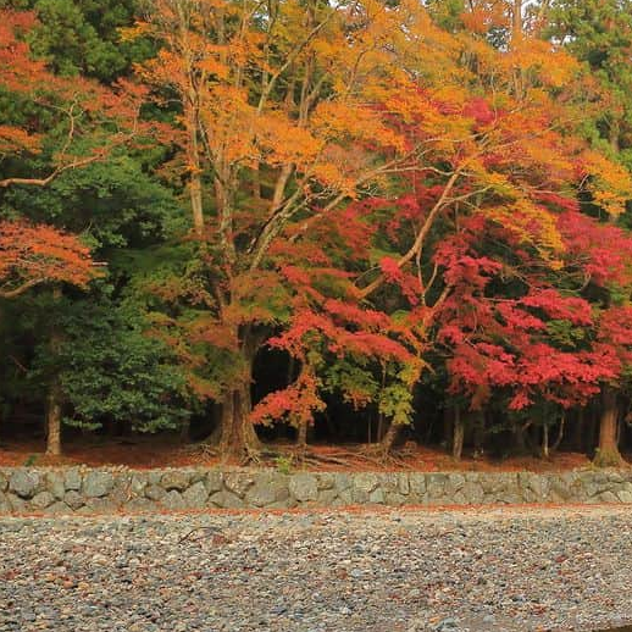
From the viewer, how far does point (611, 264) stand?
73.3ft

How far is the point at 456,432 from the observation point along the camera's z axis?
23427 mm

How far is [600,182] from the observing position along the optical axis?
23047 mm

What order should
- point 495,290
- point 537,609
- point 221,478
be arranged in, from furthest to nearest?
point 495,290 → point 221,478 → point 537,609

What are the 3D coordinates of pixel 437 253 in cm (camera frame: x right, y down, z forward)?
(231, -120, 2117)

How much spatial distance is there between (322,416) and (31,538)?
13314 millimetres

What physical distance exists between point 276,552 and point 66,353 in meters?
6.30

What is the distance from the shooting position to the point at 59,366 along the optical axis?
710 inches

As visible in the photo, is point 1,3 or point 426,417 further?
point 426,417

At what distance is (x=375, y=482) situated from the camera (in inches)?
765

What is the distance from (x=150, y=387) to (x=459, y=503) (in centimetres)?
629

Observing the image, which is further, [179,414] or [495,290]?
[495,290]

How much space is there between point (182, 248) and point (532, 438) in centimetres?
1169

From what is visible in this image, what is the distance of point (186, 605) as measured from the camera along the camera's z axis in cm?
1016

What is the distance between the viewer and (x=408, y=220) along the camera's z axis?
870 inches

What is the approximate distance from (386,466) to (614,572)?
7.76 metres

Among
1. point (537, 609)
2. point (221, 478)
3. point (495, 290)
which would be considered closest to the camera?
point (537, 609)

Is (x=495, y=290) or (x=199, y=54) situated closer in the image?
(x=199, y=54)

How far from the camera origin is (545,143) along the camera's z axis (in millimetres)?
20913

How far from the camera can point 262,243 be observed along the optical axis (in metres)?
19.1

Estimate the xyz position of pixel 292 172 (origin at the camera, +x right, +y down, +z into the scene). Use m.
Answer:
(-0.44, -2.62, 20.29)

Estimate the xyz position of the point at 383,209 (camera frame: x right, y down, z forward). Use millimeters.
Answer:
(1330, -2096, 21835)

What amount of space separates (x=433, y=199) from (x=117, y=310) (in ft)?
22.7
